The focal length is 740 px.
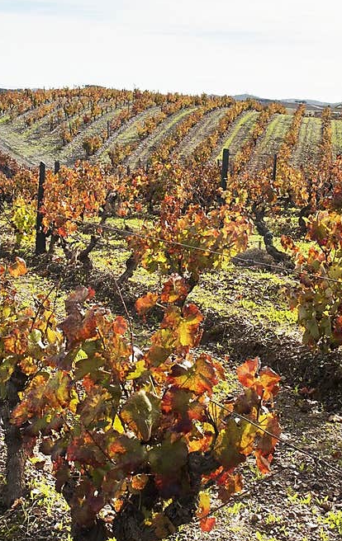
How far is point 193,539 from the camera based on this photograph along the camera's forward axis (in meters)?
5.76

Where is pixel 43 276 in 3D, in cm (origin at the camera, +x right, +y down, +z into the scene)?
(-271, 13, 1559)

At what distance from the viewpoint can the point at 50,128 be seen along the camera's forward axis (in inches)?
1692

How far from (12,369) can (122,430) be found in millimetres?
1910

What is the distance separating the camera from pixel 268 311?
1187 centimetres

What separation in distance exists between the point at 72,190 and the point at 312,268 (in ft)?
31.8

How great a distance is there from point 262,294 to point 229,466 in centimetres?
951

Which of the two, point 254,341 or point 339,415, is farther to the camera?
point 254,341

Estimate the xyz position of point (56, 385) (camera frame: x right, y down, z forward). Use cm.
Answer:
(-66, 66, 424)

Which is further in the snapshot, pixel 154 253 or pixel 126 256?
pixel 126 256

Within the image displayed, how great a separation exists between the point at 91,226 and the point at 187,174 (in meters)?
8.83

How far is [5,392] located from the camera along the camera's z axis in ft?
18.7

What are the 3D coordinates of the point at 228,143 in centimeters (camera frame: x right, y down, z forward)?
(291, -649, 3832)

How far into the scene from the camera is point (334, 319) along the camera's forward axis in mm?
8815

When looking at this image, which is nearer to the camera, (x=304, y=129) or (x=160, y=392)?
(x=160, y=392)

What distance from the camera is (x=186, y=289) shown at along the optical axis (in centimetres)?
611

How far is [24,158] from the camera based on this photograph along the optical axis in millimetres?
35304

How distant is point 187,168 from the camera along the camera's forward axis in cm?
3153

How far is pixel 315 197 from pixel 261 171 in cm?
686

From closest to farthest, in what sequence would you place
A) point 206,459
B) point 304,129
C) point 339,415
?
point 206,459
point 339,415
point 304,129

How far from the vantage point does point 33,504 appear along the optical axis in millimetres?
5636

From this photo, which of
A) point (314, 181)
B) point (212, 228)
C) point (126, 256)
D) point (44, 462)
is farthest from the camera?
point (314, 181)

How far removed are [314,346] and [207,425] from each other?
545cm
